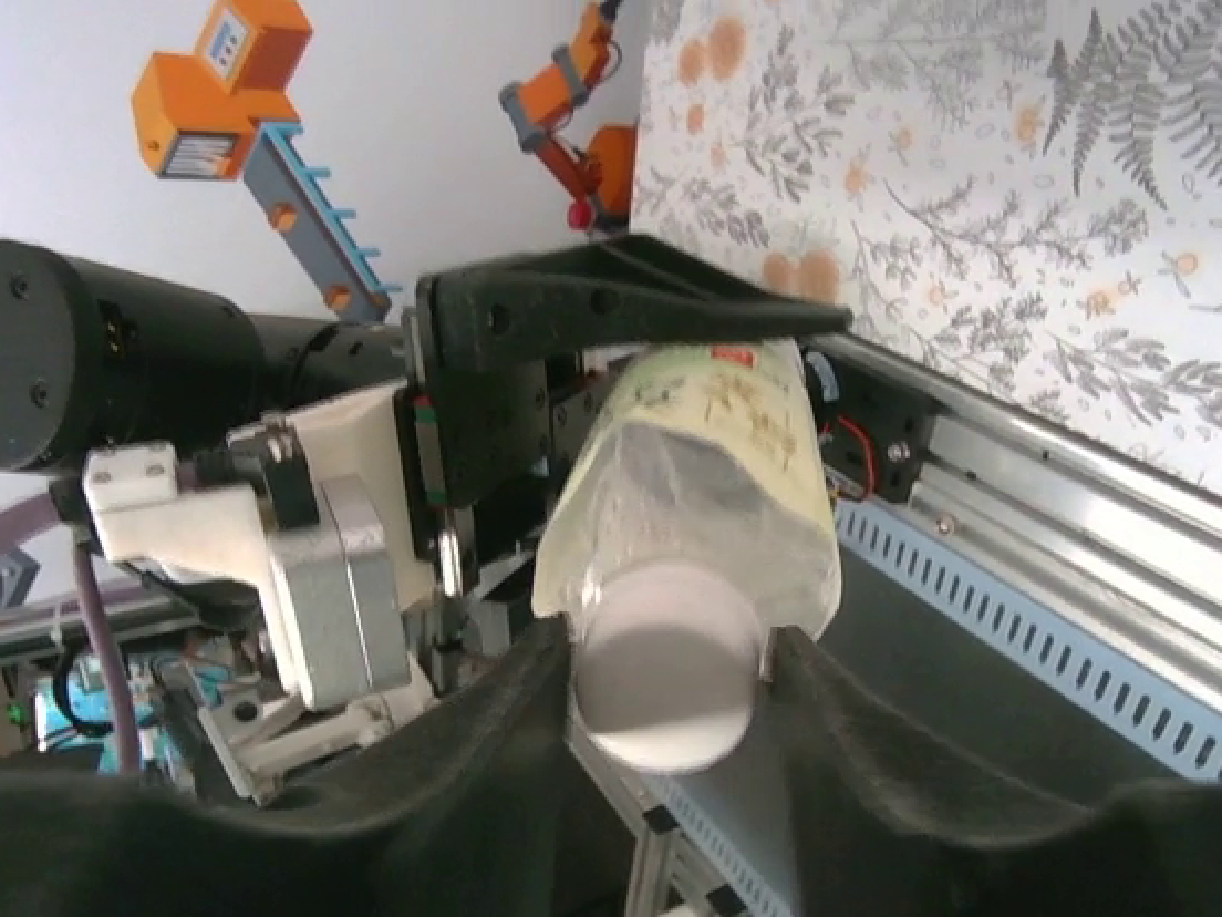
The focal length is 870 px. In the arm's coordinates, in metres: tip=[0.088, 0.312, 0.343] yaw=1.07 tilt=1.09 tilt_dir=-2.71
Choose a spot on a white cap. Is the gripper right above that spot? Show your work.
White cap: at (671, 639)
Where the gripper would land: right of the picture
Offset right in the picture: about 0.012 m (as if seen from straight overhead; perspective puts the point's pixel left of the landing spot)
Offset up in the picture: about 0.005 m
Picture right, in the arm's axes = (cos(yaw), sin(yaw)) = (cos(1.07), sin(1.07)) = (0.480, 0.877)
Picture up, in the arm's axes = (-sin(yaw), cos(yaw)) = (-0.877, 0.480)
Move = offset right * picture right + offset up * picture up = 0.012 * (0.480, 0.877) + 0.005 * (-0.877, 0.480) = (0.001, 0.013) m
Goal = tip + move = (0.088, 0.312) + (0.001, 0.013) = (0.089, 0.325) m
Distance to move = sqrt(0.001^2 + 0.013^2) = 0.013 m
Lined up (within 0.02 m)? 0.013 < 0.02, so yes
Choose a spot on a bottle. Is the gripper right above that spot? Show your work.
Bottle: at (722, 428)
Where the gripper would land: right of the picture
Offset right in the picture: about -0.028 m
Offset up in the picture: about 0.028 m
Picture right, in the arm's axes = (cos(yaw), sin(yaw)) = (cos(1.07), sin(1.07)) = (0.480, 0.877)
Picture up, in the arm's axes = (-sin(yaw), cos(yaw)) = (-0.877, 0.480)
Move = offset right * picture right + offset up * picture up = -0.028 * (0.480, 0.877) + 0.028 * (-0.877, 0.480) = (-0.038, -0.011) m
Goal = tip + move = (0.088, 0.312) + (-0.038, -0.011) = (0.050, 0.301) m
Distance to move = sqrt((-0.038)^2 + (-0.011)^2) = 0.040 m
Lined up (within 0.02 m)? 0.040 >= 0.02, so no
